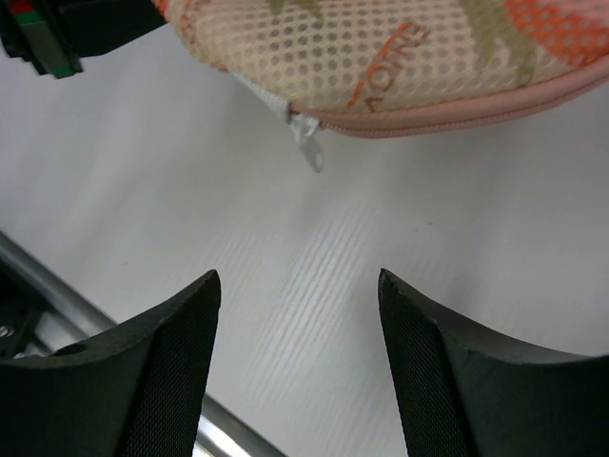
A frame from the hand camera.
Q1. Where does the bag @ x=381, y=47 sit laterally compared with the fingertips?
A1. right 0.02 m

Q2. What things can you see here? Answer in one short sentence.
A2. A patterned pouch with a zip, a black and green object, a pale tabletop and two black gripper fingers.

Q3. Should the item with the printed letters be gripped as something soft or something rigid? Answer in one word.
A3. Soft

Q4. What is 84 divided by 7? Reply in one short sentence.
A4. 84 divided by 7 is 12.

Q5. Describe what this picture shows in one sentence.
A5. Two black gripper fingers point over a pale tabletop towards a patterned zip pouch lying near the top of the view, with part of a black and green object beside it.

